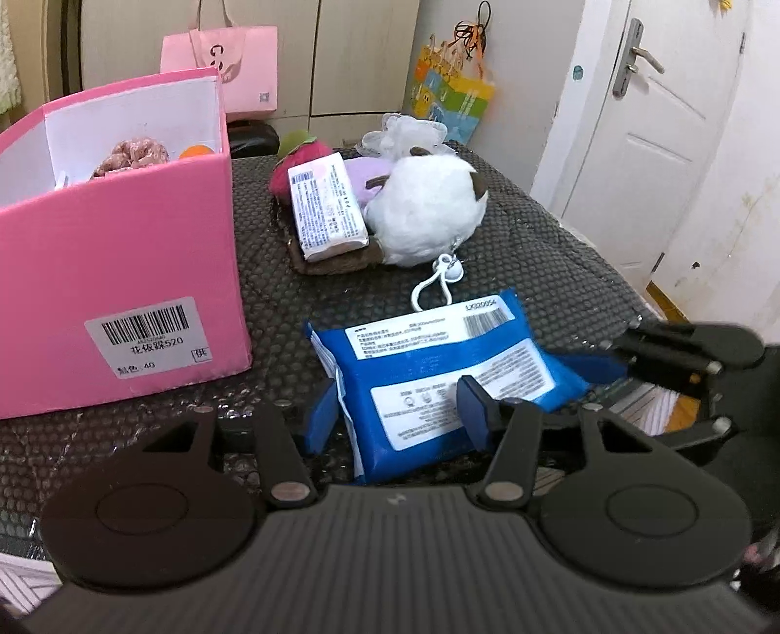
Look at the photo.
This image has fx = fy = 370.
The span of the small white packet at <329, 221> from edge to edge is 1.6 inches.
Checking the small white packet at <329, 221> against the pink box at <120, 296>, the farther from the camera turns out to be the small white packet.
